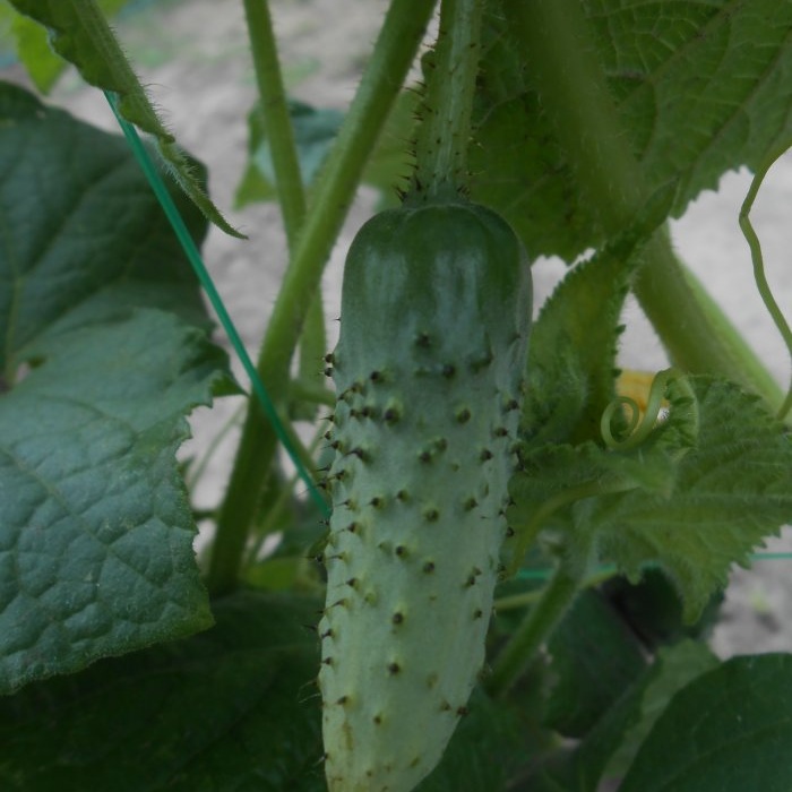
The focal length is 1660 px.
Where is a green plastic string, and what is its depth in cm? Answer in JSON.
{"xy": [213, 294], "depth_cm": 38.8}
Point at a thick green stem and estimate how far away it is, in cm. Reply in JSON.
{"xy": [696, 323], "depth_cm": 38.7}
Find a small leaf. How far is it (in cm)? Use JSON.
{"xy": [583, 337], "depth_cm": 34.7}
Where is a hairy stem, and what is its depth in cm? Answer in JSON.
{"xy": [539, 622], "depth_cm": 40.9}
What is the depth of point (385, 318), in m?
0.310
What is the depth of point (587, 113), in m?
0.358
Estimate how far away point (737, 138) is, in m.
0.416
